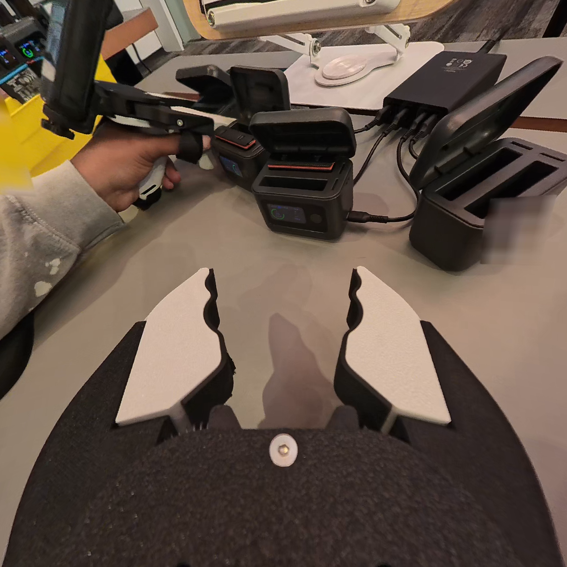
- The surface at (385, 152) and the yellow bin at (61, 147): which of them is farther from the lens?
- The yellow bin at (61, 147).
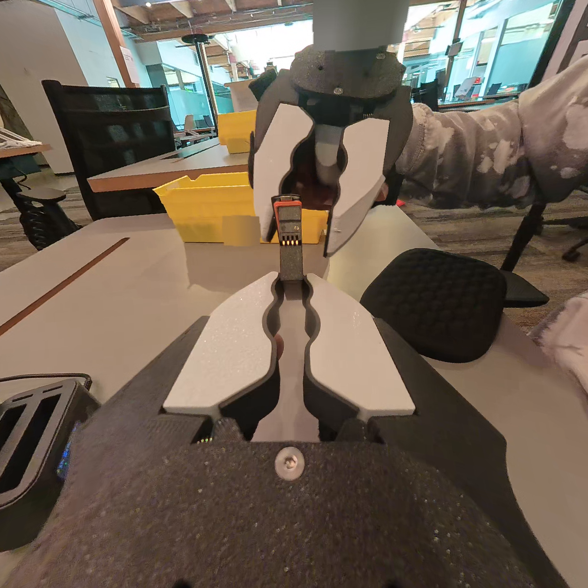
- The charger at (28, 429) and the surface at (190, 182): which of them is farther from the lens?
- The surface at (190, 182).
